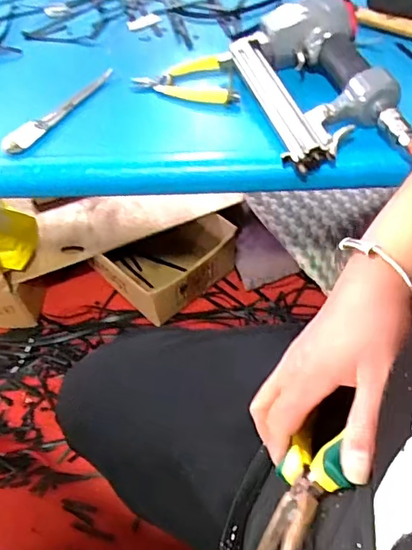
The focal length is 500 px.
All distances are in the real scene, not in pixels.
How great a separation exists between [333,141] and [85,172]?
27.0cm

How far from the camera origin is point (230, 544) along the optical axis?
0.35 meters

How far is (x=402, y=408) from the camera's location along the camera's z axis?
0.21 meters

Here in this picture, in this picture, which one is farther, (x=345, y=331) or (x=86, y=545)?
(x=86, y=545)

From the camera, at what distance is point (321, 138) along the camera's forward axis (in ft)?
1.73

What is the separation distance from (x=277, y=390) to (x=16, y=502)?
70.1cm

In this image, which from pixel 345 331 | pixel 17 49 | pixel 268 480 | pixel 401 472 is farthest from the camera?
pixel 17 49

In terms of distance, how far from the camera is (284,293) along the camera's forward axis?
1043 millimetres

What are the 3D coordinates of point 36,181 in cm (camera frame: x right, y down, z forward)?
(-19.2, -10.4, 57.7)

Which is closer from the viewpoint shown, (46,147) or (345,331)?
(345,331)

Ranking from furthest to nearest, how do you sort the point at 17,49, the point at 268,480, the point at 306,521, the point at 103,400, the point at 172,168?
the point at 17,49, the point at 172,168, the point at 103,400, the point at 268,480, the point at 306,521

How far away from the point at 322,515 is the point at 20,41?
74.7 centimetres

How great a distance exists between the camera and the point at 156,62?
0.69 m

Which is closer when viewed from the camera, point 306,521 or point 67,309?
point 306,521

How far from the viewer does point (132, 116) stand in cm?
62.9

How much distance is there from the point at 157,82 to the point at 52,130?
0.15 metres

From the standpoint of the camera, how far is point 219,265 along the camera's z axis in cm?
102.1

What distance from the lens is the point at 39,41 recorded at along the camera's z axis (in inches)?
29.70

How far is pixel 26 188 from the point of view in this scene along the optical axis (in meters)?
0.58

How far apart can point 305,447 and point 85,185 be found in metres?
0.39

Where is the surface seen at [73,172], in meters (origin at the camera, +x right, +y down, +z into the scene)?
(-0.149, -0.113, 0.572)

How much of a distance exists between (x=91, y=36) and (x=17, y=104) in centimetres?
18.2

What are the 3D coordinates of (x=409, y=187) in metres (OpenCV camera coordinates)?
(0.135, -0.057, 0.334)
